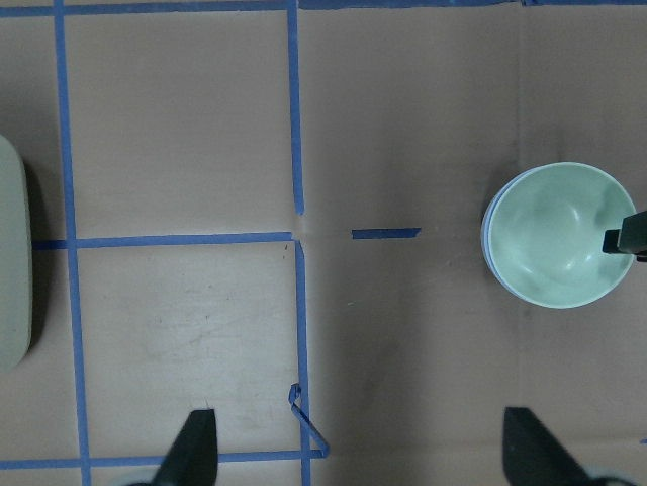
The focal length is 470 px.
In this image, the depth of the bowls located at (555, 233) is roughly 48.1 cm.
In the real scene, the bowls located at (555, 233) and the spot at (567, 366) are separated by 14.5 cm, point to point.
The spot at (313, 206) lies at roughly 48.4 cm from the camera.
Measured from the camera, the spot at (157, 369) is 48.9 cm away.
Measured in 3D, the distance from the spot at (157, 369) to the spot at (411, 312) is 27.3 cm.
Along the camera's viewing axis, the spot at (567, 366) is 50.2 cm out.
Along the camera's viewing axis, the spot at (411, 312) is 49.3 cm out.
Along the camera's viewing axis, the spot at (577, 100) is 48.5 cm out.
